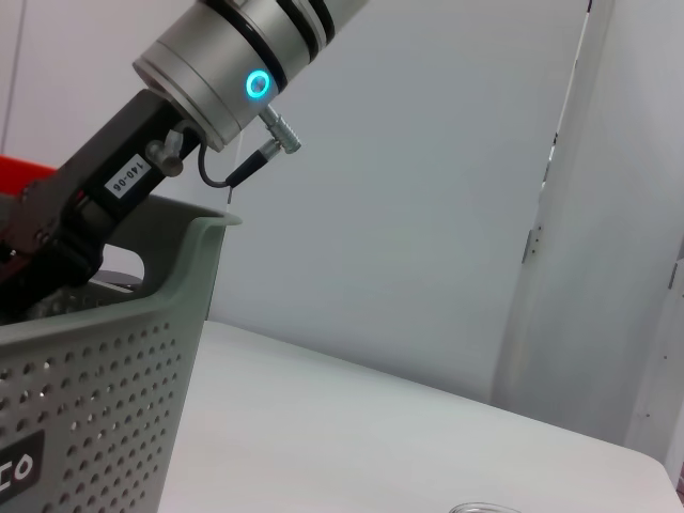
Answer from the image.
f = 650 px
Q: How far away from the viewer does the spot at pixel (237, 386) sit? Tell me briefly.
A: It's 65.2 centimeters away.
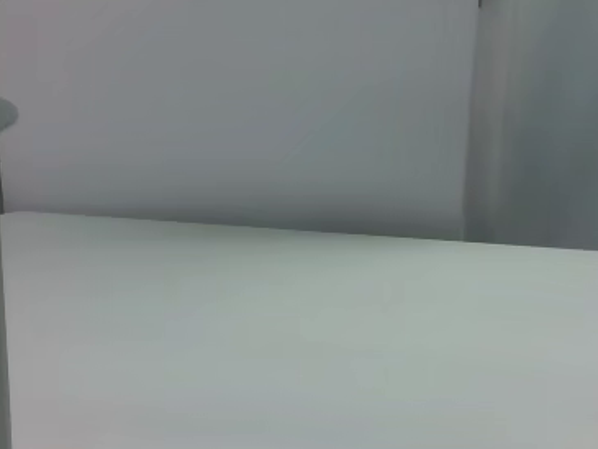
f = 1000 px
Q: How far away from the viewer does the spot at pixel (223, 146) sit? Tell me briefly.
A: It's 81.2 centimeters away.
